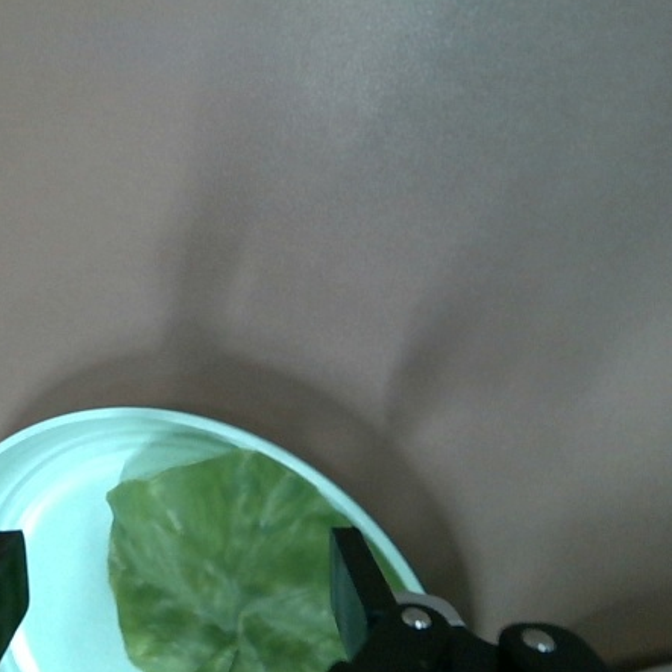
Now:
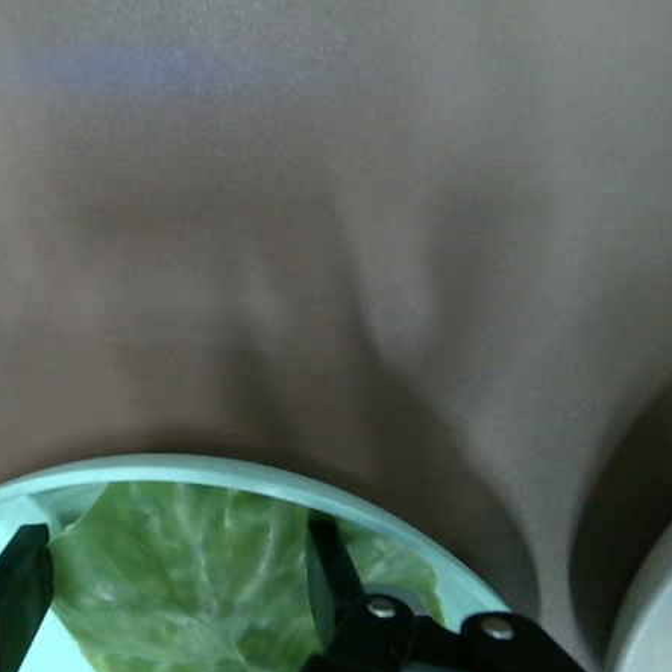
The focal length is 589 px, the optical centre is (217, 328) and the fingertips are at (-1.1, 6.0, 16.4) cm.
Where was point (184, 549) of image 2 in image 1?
[252, 526]
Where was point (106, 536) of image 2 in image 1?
[208, 484]
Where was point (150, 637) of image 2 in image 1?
[189, 575]
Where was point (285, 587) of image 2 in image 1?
[305, 586]
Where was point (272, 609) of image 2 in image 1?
[287, 600]
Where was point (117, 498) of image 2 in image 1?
[227, 464]
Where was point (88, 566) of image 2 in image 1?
[181, 497]
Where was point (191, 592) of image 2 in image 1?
[237, 560]
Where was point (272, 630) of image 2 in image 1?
[277, 620]
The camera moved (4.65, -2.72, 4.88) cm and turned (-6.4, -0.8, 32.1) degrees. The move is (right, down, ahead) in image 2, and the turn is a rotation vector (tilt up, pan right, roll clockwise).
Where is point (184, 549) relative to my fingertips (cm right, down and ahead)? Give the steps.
Same point in image 1: (252, 526)
Lens distortion: small
With the camera's turn undone = (252, 526) rotated by (6.4, 0.8, -32.1) degrees = (339, 409)
Parallax in x = 339 − 184 = 155 px
Pixels from centre = 339 − 217 = 122 px
Depth = (focal length × move right − pixels from centre × move ahead) / parallax = (589 × 4.65 − 122 × 4.88) / 155 = (2738.85 − 595.36) / 155 = 2143.49 / 155 = 13.8 cm
Right of the camera = (x − centre x) × depth / focal length = (184 − 217) × 13.8 / 589 = -0.8 cm
Down from the camera = (y − centre y) × depth / focal length = (549 − 328) × 13.8 / 589 = 5.2 cm
From the fingertips = (right, down, depth) − fingertips = (-0.8, 5.2, 13.8) − (-1.1, 6.0, 16.4) = (0.3, -0.8, -2.6) cm
Between the fingers? maybe
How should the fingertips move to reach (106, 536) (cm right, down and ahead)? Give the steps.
Same point in image 1: (208, 484)
Lens distortion: small
With the camera's turn undone = (208, 484) rotated by (6.4, 0.8, -32.1) degrees = (281, 398)
Parallax in x = 281 − 106 = 175 px
Pixels from centre = 281 − 217 = 64 px
Depth = (focal length × move right − pixels from centre × move ahead) / parallax = (589 × 4.65 − 64 × 4.88) / 175 = (2738.85 − 312.32) / 175 = 2426.53 / 175 = 13.9 cm
Right of the camera = (x − centre x) × depth / focal length = (106 − 217) × 13.9 / 589 = -2.6 cm
Down from the camera = (y − centre y) × depth / focal length = (536 − 328) × 13.9 / 589 = 4.9 cm
From the fingertips = (right, down, depth) − fingertips = (-2.6, 4.9, 13.9) − (-1.1, 6.0, 16.4) = (-1.5, -1.1, -2.5) cm
Between the fingers? maybe
